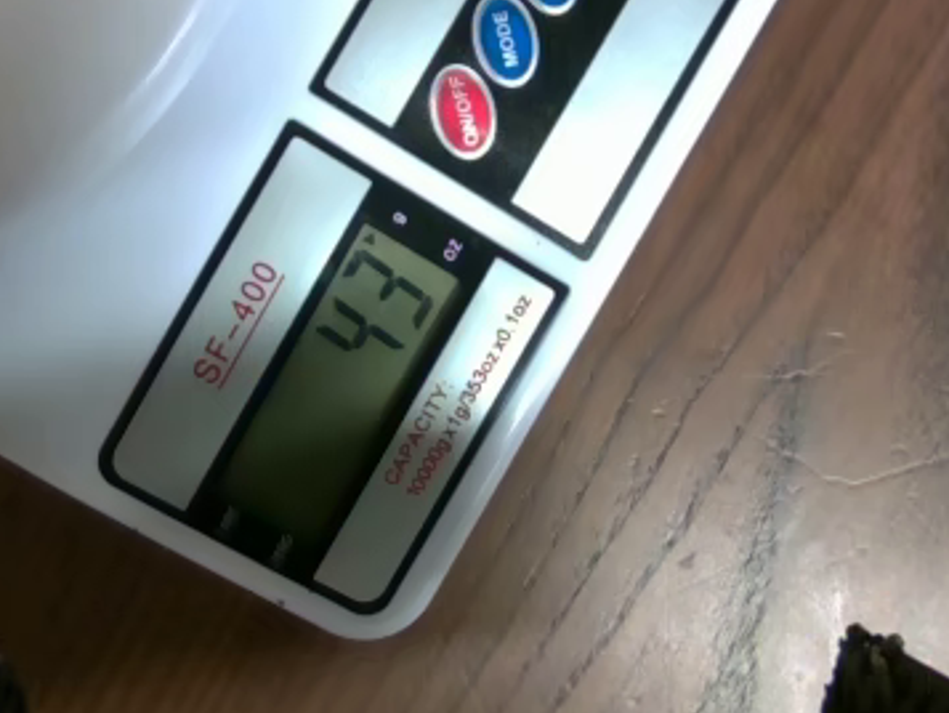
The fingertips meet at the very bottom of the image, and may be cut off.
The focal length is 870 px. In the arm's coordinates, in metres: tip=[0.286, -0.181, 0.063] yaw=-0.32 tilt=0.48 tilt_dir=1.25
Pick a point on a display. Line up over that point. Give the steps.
Display: pixel (296, 477)
Spot straight below the gripper: (422, 590)
Gap right in the picture ≈ -0.021 m
Gap up in the picture ≈ 0.019 m
Picture right, in the arm's axes = (cos(yaw), sin(yaw)) = (cos(-0.32), sin(-0.32)) = (0.949, -0.315)
Picture up, in the arm's axes = (-sin(yaw), cos(yaw)) = (0.315, 0.949)
Move = gap right × picture right + gap up × picture up = -0.021 × (0.949, -0.315) + 0.019 × (0.315, 0.949) = (-0.014, 0.025) m
New position = tip + move = (0.286, -0.181) + (-0.014, 0.025) = (0.272, -0.156) m
Length of the move = √((-0.014)² + 0.025²) = 0.029 m
Lined up already (within 0.02 m)? 0.029 ≥ 0.02, so no
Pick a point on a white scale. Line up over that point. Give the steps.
White scale: pixel (190, 179)
Spot straight below the gripper: (422, 590)
Gap right in the picture ≈ -0.039 m
Gap up in the picture ≈ 0.069 m
Picture right, in the arm's axes = (cos(yaw), sin(yaw)) = (cos(-0.32), sin(-0.32)) = (0.949, -0.315)
Picture up, in the arm's axes = (-sin(yaw), cos(yaw)) = (0.315, 0.949)
Move = gap right × picture right + gap up × picture up = -0.039 × (0.949, -0.315) + 0.069 × (0.315, 0.949) = (-0.015, 0.078) m
New position = tip + move = (0.286, -0.181) + (-0.015, 0.078) = (0.271, -0.103) m
Length of the move = √((-0.015)² + 0.078²) = 0.079 m
Lined up already (within 0.02 m)? 0.079 ≥ 0.02, so no
